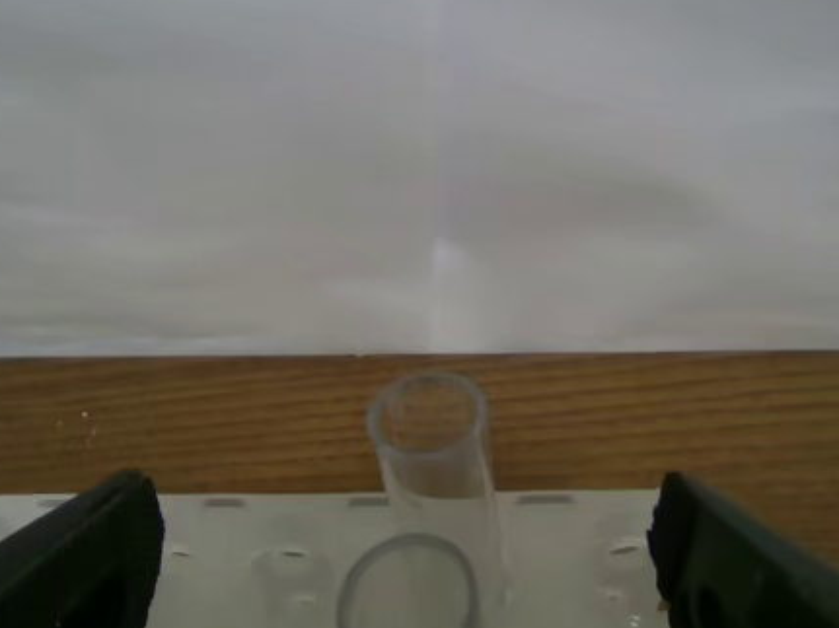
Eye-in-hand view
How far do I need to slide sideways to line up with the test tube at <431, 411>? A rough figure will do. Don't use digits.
Right eight millimetres
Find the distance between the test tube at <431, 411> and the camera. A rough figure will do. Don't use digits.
Two hundred sixty-six millimetres
